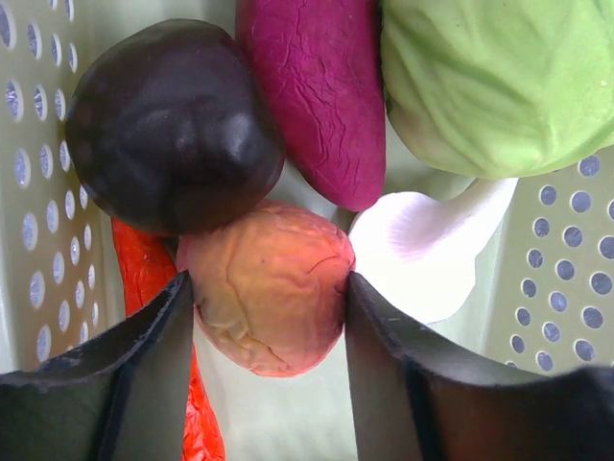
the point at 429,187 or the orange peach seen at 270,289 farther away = point at 429,187
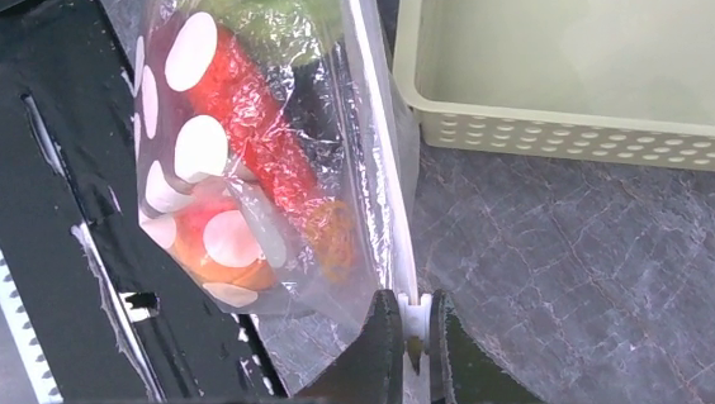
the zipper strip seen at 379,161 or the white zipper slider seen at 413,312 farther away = zipper strip
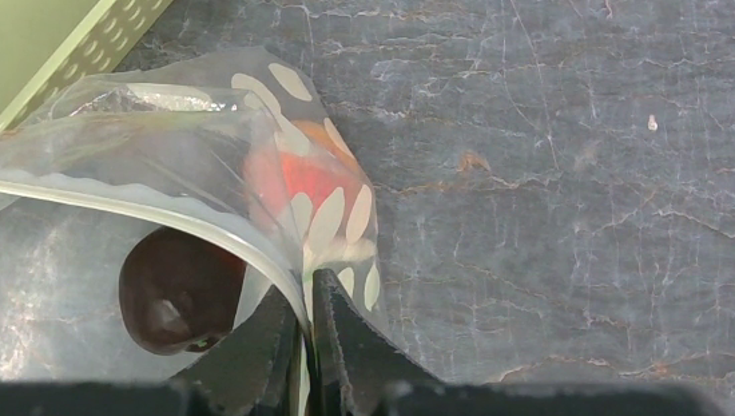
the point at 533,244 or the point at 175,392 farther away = point at 533,244
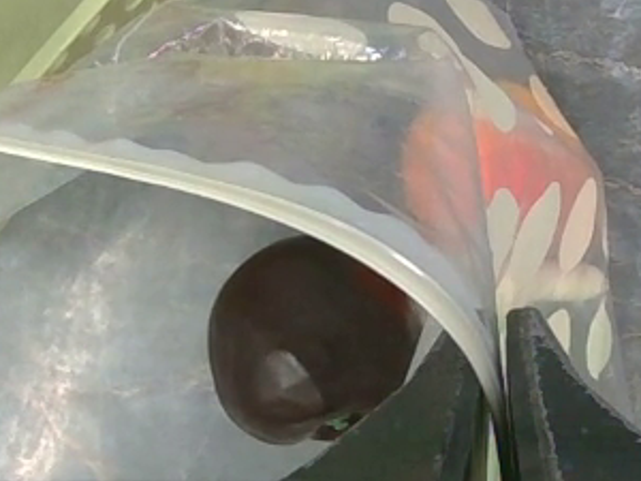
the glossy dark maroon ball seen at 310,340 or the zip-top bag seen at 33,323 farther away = zip-top bag
